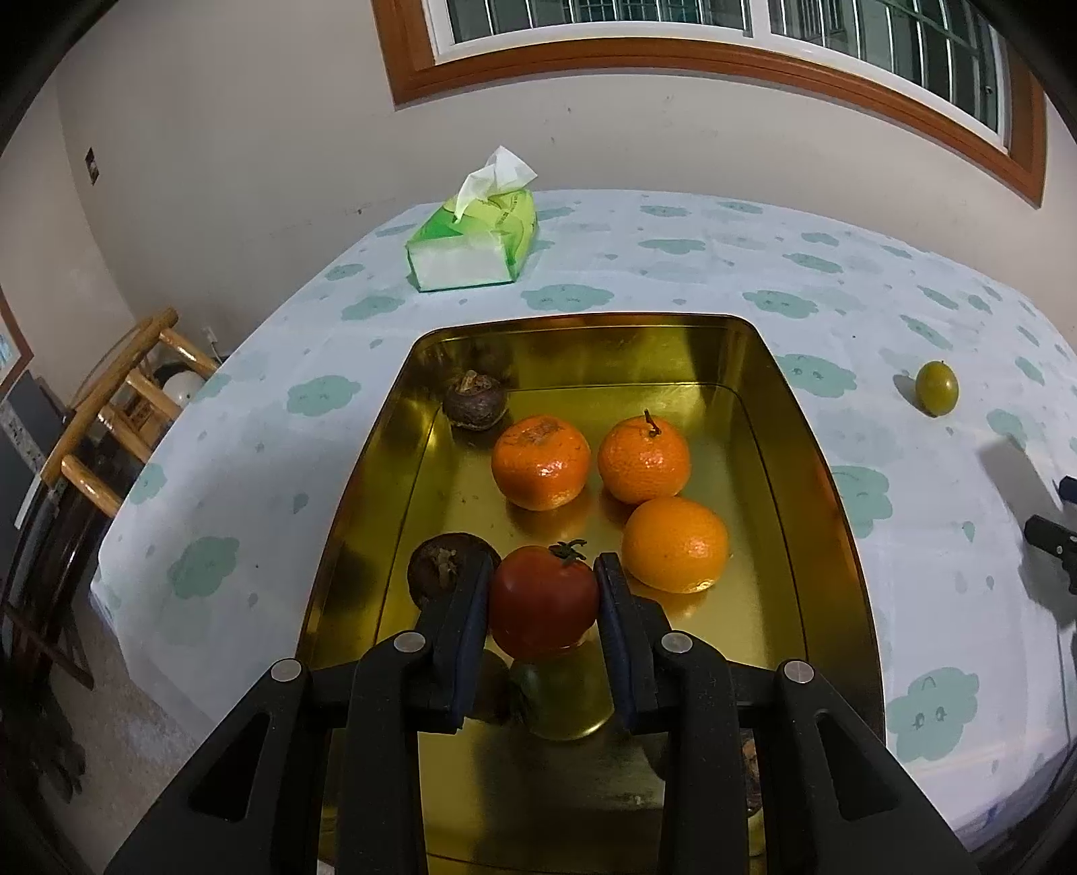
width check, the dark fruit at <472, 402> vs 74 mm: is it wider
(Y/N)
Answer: N.
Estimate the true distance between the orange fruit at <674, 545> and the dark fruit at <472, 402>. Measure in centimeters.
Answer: Approximately 12.5 cm.
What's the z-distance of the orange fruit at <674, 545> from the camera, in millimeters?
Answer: Approximately 135 mm.
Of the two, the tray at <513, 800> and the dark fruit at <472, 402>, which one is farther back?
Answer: The dark fruit.
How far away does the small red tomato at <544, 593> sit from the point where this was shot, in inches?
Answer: Approximately 4.0 in.
